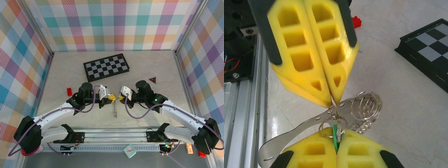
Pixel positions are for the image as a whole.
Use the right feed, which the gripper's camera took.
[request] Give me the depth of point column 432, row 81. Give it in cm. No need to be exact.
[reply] 34cm
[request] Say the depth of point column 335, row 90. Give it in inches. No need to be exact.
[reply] 3in
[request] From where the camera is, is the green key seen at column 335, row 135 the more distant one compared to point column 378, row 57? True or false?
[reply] false
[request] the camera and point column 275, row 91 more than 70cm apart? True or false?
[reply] false
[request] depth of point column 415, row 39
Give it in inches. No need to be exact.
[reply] 14in
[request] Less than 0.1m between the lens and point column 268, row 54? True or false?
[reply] true
